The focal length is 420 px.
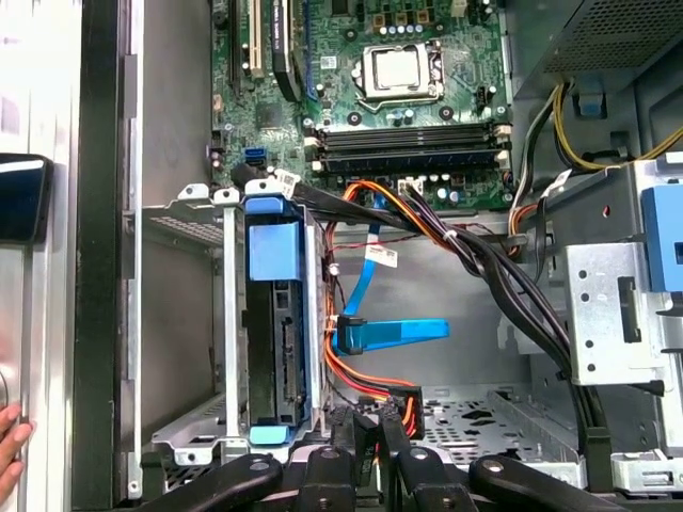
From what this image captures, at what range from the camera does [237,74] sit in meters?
0.353

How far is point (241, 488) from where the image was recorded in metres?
0.100

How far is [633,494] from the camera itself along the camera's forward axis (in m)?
0.167

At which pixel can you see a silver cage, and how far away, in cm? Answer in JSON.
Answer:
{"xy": [183, 431], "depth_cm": 20.9}

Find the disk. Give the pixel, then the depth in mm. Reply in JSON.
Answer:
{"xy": [284, 340], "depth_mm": 200}

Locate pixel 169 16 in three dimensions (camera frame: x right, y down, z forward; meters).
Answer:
(-0.116, -0.167, 0.285)

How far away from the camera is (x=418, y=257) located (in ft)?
1.154

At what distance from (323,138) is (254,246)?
0.541ft

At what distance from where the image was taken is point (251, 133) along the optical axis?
1.150 feet

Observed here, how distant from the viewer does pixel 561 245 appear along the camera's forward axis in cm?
25.9

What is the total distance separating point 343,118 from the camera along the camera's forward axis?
0.347 metres

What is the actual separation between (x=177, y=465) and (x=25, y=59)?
413 mm

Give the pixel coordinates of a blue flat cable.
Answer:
(388, 334)

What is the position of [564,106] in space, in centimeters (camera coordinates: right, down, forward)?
(18.5, -12.9, 34.7)

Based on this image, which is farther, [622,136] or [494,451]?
[622,136]

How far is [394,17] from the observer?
0.354 m

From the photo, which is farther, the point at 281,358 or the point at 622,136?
the point at 622,136

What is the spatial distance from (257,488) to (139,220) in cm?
13.8

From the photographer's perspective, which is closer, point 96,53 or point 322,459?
point 322,459
